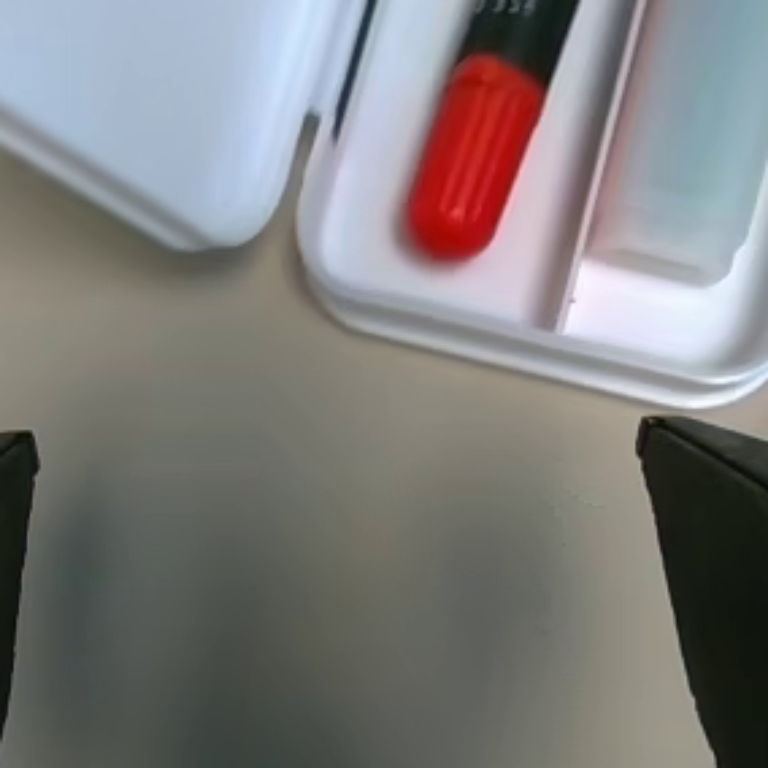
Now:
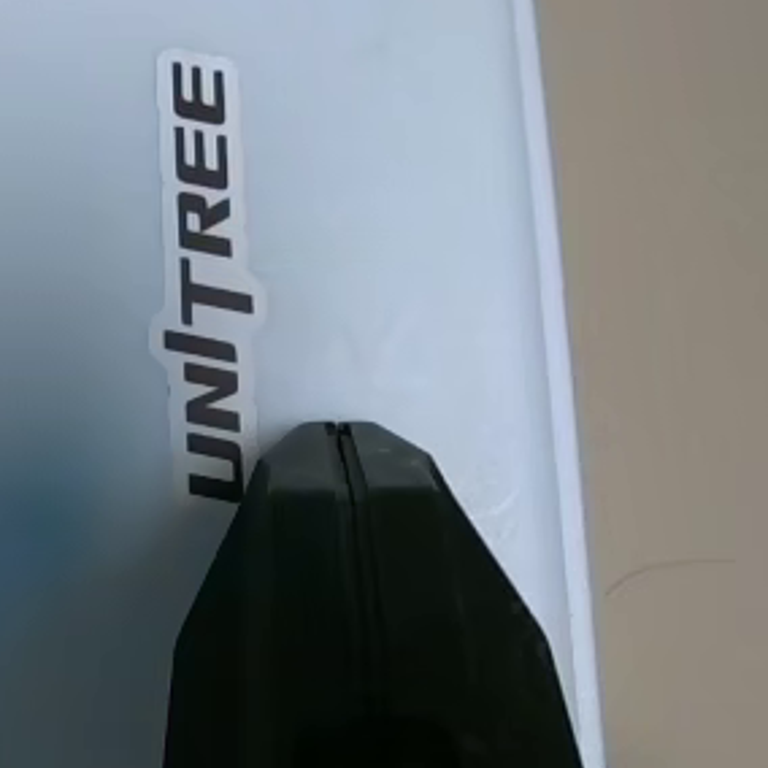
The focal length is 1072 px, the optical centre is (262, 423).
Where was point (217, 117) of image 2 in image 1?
out of view
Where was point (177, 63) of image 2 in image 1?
out of view
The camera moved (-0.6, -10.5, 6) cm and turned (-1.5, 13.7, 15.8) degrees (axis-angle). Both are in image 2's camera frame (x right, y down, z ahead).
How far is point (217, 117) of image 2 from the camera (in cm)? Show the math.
In image 1: out of view, so can't triangulate
Depth ≈ 13.4 cm
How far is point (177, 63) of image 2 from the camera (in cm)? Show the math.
In image 1: out of view, so can't triangulate
Depth ≈ 13.4 cm
